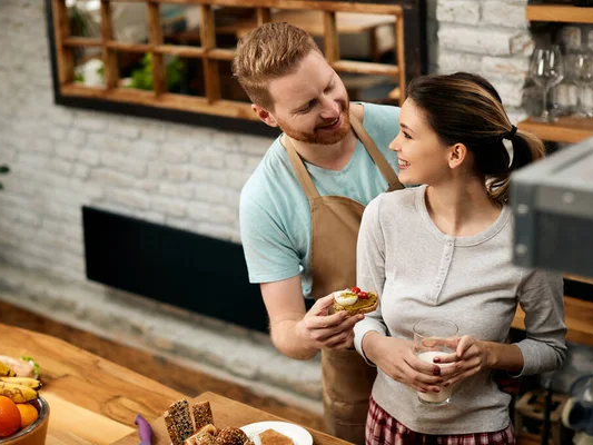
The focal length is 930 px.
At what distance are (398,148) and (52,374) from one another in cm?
126

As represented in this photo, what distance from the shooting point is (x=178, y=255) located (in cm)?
464

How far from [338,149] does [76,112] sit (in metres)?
2.85

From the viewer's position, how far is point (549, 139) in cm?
312

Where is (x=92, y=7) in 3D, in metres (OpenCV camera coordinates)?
(-1.38, -1.46, 6.24)

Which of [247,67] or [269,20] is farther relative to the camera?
[269,20]

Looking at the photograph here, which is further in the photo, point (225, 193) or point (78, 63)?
point (78, 63)

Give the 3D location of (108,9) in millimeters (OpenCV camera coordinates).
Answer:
(-926, -1050, 4545)

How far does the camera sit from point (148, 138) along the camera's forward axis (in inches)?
182

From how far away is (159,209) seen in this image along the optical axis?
4709 mm

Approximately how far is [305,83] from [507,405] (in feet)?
2.94

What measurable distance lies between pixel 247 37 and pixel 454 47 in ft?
4.24

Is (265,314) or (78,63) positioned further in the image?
(78,63)

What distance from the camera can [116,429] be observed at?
2.35 meters

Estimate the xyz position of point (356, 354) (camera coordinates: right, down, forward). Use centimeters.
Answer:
(16, 36, 252)

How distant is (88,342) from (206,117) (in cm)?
150

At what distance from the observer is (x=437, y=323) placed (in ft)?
6.42

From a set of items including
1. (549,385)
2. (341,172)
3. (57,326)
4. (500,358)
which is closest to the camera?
(500,358)

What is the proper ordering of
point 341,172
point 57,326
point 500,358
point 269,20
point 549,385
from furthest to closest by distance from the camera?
point 57,326, point 269,20, point 549,385, point 341,172, point 500,358

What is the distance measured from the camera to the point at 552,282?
6.74 ft

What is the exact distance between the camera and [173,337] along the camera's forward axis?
476 cm

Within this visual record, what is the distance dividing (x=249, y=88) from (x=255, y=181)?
0.24 m

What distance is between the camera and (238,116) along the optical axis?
4.16 meters
